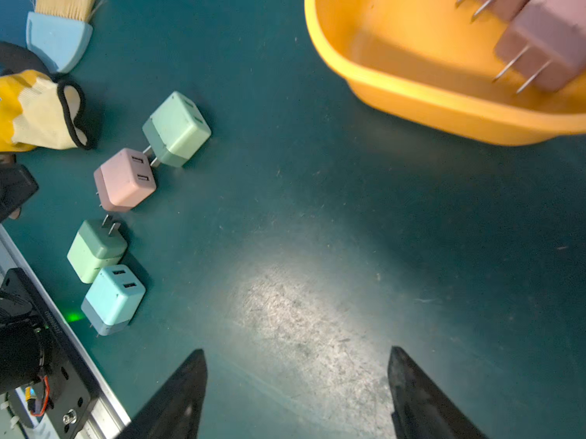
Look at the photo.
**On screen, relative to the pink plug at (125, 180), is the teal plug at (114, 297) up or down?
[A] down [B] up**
[A]

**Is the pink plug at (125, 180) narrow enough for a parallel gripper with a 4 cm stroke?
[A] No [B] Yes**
[A]

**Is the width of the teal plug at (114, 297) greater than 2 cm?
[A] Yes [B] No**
[A]

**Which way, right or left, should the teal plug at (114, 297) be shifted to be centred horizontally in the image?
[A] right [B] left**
[A]

